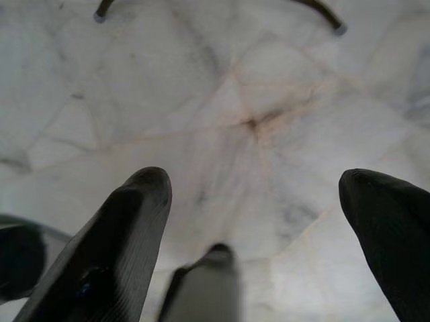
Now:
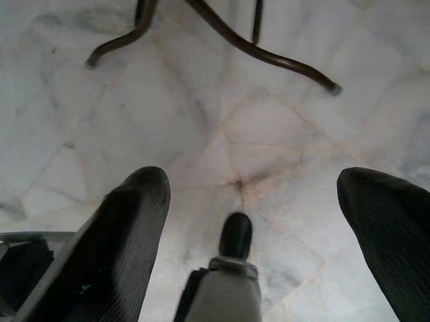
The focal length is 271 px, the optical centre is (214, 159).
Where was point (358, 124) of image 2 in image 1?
[364, 61]
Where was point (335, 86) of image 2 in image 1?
[341, 24]
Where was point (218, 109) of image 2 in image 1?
[228, 53]
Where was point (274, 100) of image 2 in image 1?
[283, 43]
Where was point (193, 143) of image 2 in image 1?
[205, 86]
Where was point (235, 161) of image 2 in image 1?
[247, 101]
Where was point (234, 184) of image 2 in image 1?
[247, 123]
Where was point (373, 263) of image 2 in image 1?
on the gripper
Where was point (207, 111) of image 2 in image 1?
[218, 55]
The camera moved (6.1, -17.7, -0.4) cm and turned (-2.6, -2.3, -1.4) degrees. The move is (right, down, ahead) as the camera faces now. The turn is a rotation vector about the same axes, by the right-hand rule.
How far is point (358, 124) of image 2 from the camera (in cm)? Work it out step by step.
In image 1: (364, 61)
Lens distortion: small
Without the rotation = (364, 61) rotated by (2.6, 2.3, 1.4) degrees = (384, 48)
Shift in y = 48 − 124 = -76 px
Pixels from centre = 48 − 159 = -111 px
Depth = (focal length × move down − pixels from centre × move ahead) / shift = (271 × (-17.7) − (-111) × (-0.4)) / (-76) = (-4796.7 − 44.4) / (-76) = -4841.1 / (-76) = 63.7 cm
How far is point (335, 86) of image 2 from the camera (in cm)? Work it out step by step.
In image 1: (341, 24)
Lens distortion: small
Without the rotation = (341, 24) rotated by (2.6, 2.3, 1.4) degrees = (361, 9)
Shift in y = 9 − 86 = -77 px
Pixels from centre = 9 − 159 = -150 px
Depth = (focal length × move down − pixels from centre × move ahead) / shift = (271 × (-17.7) − (-150) × (-0.4)) / (-77) = (-4796.7 − 60) / (-77) = -4856.7 / (-77) = 63.1 cm
